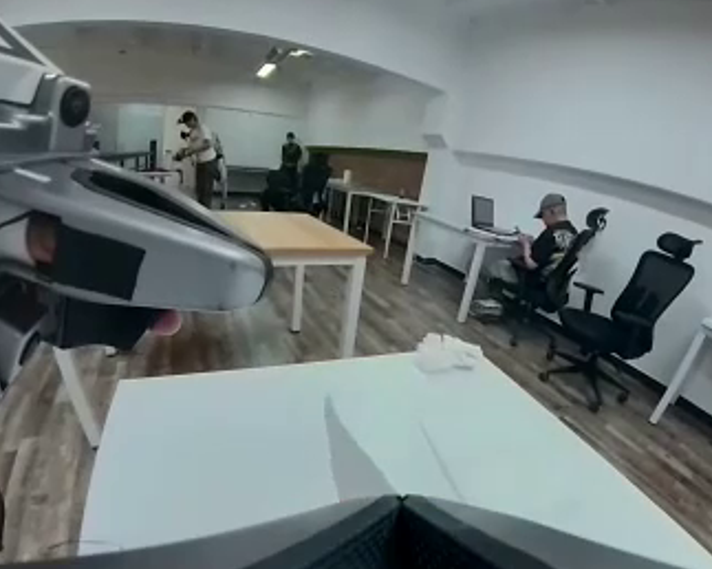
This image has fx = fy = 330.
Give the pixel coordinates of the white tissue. (450, 356)
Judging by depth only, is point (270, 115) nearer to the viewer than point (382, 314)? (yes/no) no
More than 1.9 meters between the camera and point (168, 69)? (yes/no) yes
